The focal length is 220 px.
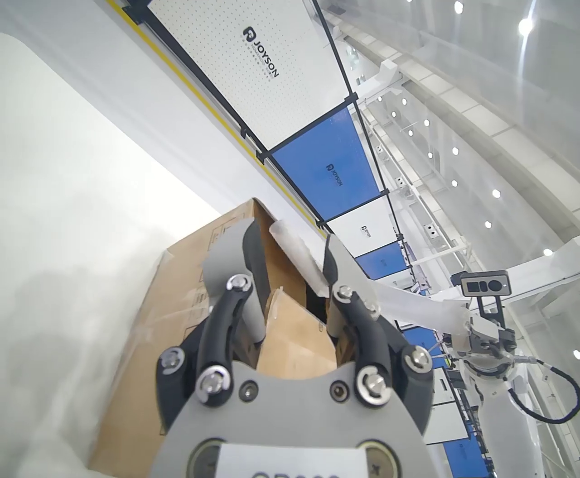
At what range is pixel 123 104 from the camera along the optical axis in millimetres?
1071

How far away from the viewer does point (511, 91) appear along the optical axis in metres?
5.171

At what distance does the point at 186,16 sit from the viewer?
1.440 meters

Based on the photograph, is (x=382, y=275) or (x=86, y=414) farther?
(x=382, y=275)

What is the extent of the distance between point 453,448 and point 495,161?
746.6cm

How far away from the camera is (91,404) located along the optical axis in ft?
0.571

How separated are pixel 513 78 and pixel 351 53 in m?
5.492

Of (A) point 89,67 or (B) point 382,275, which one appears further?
(B) point 382,275

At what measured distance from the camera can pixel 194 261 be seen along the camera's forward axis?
0.756 feet

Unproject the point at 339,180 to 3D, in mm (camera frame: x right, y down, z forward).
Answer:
(568, -752, 2784)

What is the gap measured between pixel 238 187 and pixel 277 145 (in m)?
0.852

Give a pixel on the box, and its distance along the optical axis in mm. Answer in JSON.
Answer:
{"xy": [149, 325], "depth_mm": 205}

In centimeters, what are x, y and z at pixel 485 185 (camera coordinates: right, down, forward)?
(604.0, -170.7, 655.3)

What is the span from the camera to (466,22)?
5.127 m

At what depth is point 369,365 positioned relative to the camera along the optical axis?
6.4 centimetres

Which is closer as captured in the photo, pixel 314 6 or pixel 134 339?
pixel 134 339

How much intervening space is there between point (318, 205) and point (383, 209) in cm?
99.9

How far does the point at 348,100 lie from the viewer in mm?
2034
